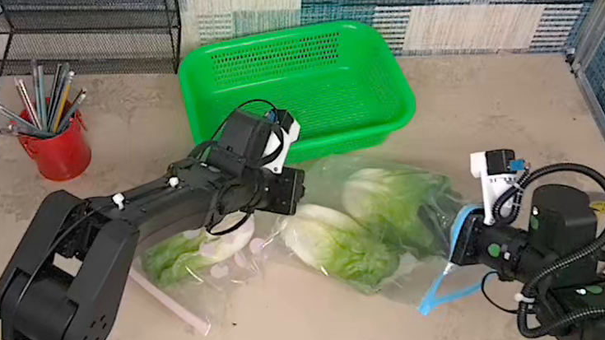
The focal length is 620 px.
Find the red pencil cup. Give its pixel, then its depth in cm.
(63, 156), 106.0 cm
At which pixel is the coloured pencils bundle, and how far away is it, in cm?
(58, 110), 102.3 cm
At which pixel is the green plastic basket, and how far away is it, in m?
(336, 84), 1.190 m
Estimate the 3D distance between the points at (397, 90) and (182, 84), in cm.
37.1
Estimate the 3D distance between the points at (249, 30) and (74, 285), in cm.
75.6
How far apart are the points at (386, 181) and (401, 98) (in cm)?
21.9
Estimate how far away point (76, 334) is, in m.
0.513
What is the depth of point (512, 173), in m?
0.764
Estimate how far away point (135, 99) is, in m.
1.179
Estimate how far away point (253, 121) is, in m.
0.781
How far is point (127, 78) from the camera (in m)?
1.212
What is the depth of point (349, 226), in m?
0.927
